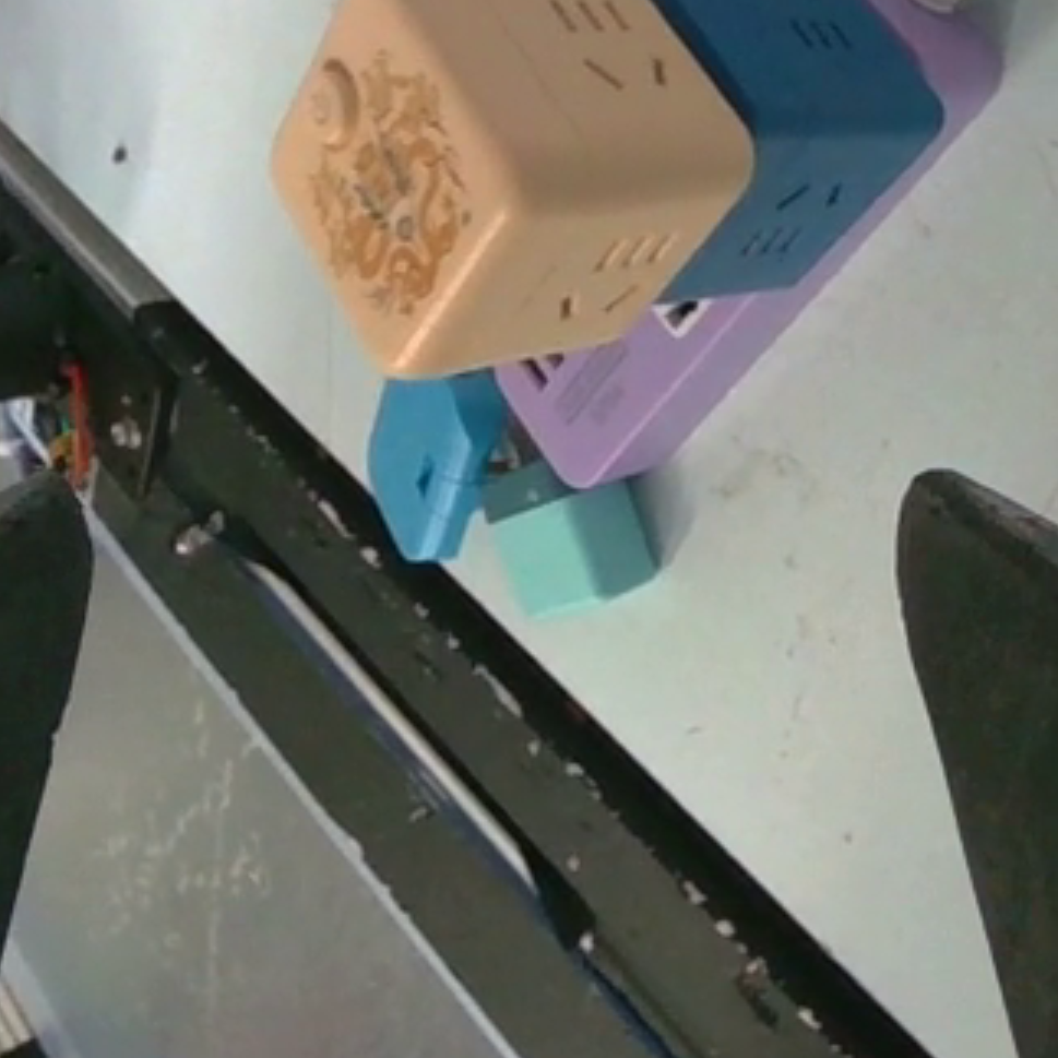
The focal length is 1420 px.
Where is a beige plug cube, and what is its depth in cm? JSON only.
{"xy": [515, 145], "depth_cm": 21.4}
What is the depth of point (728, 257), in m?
0.287
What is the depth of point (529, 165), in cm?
21.4
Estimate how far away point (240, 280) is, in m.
0.554
